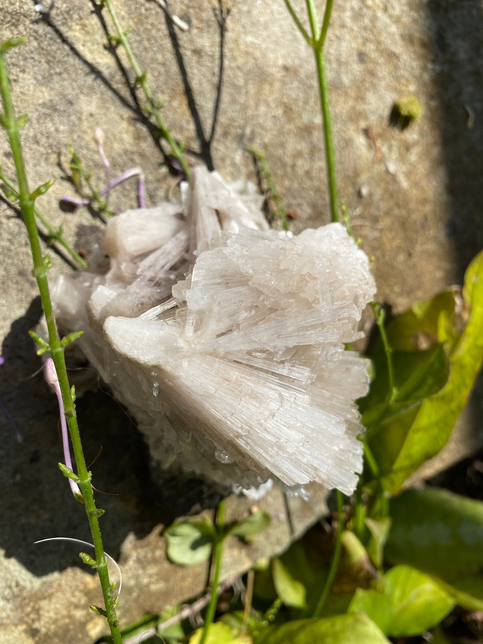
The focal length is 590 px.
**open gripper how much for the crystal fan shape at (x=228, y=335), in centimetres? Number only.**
6.5

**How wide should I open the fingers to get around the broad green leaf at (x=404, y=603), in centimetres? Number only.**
1.9

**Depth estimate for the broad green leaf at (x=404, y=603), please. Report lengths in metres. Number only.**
0.167

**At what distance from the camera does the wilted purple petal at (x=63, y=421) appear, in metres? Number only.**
0.125

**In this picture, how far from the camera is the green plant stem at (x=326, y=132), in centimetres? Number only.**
14.1

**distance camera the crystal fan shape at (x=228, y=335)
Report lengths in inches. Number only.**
4.2

